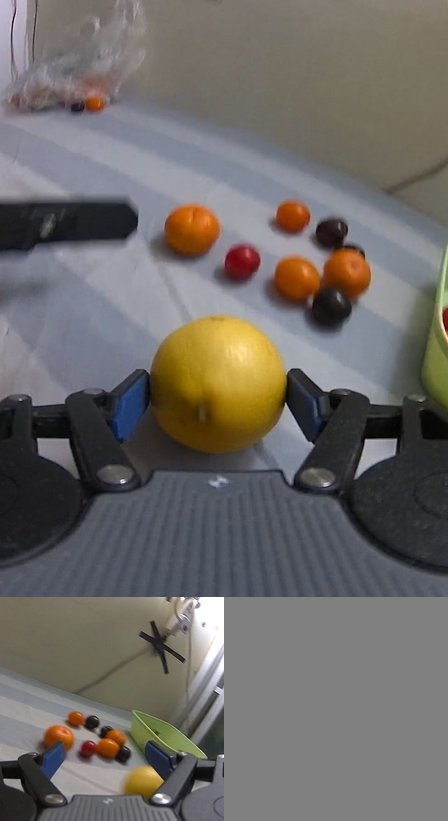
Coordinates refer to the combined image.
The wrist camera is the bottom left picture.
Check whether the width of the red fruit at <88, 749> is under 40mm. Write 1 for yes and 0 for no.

1

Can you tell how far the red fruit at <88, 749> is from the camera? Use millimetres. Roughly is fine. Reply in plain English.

It's roughly 246mm from the lens.

